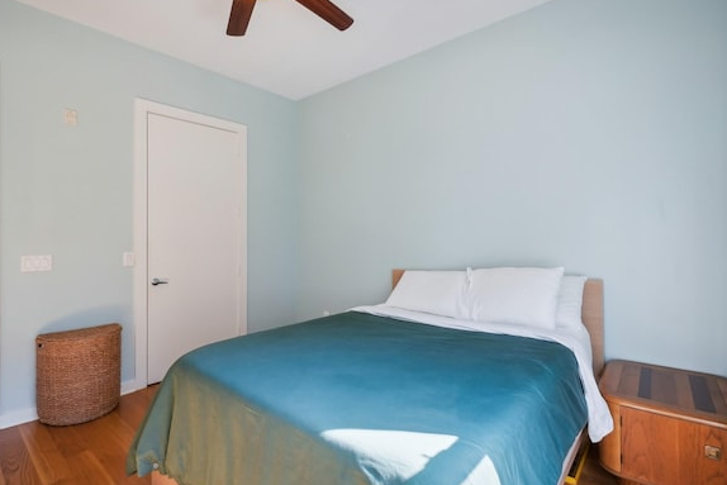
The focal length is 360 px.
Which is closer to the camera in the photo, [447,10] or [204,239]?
[447,10]

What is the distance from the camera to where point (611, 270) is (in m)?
2.03

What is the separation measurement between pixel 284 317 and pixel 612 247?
120 inches

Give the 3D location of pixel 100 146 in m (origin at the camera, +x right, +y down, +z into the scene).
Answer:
(-1.91, -0.70, 2.64)

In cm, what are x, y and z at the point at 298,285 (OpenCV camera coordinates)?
(-71, 47, 393)

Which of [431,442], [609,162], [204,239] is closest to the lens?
[431,442]

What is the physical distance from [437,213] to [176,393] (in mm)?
2078

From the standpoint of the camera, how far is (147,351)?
2.88 metres

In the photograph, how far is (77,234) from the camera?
2.55m

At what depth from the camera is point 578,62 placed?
2141mm

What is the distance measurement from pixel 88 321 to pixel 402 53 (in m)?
3.13

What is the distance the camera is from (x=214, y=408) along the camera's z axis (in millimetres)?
1261

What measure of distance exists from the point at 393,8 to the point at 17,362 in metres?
3.32

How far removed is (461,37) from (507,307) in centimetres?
202

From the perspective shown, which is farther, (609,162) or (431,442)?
(609,162)

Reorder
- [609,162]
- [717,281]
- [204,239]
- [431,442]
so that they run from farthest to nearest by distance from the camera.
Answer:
[204,239] > [609,162] > [717,281] > [431,442]

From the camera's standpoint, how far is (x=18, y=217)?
231cm

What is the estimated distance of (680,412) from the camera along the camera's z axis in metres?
1.41

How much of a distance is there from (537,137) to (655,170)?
2.22 ft

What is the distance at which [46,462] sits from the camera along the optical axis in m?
1.88

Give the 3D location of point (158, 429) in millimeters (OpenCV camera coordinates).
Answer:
(-844, 775, 1498)

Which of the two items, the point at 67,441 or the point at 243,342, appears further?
the point at 67,441

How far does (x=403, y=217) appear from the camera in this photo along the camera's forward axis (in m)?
3.03
